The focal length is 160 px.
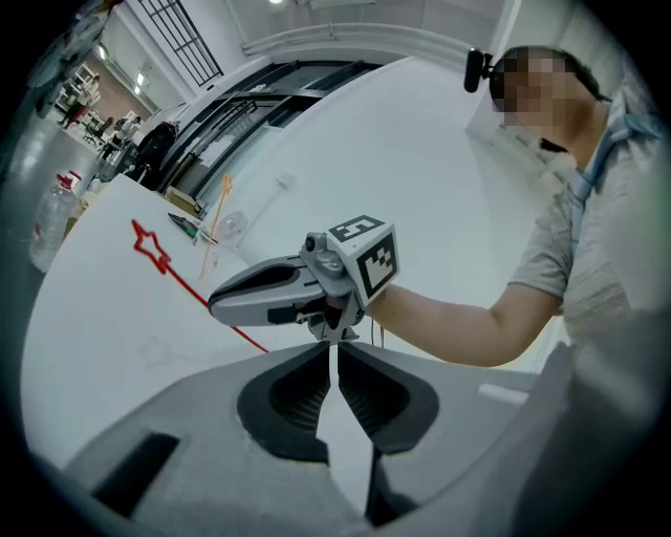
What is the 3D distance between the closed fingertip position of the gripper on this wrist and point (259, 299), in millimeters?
78

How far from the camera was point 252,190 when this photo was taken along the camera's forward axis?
0.86 m

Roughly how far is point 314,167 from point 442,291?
0.95 metres

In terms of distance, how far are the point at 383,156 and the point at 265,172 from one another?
73.1 centimetres

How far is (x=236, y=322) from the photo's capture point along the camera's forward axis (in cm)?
12.2

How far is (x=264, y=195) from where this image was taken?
2.767 ft

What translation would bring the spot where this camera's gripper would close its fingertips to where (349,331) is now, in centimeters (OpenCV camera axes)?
(1.2, 4.1, 10.5)

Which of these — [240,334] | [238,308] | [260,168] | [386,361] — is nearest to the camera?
[386,361]

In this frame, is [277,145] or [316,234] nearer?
[316,234]

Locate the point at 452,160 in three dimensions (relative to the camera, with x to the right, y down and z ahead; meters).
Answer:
(0.730, -0.657, 0.751)

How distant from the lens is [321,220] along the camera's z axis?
30.30 inches

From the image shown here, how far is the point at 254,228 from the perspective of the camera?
0.81 metres

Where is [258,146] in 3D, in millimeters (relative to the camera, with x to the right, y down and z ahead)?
(-874, -1353, 1437)

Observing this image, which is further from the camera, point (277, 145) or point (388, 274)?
point (277, 145)

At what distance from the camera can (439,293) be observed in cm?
63.3

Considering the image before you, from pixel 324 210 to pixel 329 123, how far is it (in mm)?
767

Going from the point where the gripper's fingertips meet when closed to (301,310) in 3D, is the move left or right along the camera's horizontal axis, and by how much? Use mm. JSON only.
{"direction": "left", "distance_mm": 39}

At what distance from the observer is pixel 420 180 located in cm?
74.8

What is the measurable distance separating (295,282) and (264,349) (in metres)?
0.16

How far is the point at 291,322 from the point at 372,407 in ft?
0.32

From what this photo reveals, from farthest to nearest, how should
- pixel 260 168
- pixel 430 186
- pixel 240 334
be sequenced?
1. pixel 260 168
2. pixel 430 186
3. pixel 240 334

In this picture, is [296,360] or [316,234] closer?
[296,360]

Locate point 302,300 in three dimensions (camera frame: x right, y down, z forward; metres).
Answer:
(-0.029, 0.030, 0.132)

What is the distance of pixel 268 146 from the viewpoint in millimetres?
918

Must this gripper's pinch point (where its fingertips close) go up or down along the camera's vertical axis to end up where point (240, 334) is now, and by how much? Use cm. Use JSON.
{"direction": "down", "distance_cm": 5.6}

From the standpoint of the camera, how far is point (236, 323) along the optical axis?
0.401 ft

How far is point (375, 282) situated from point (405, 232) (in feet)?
2.12
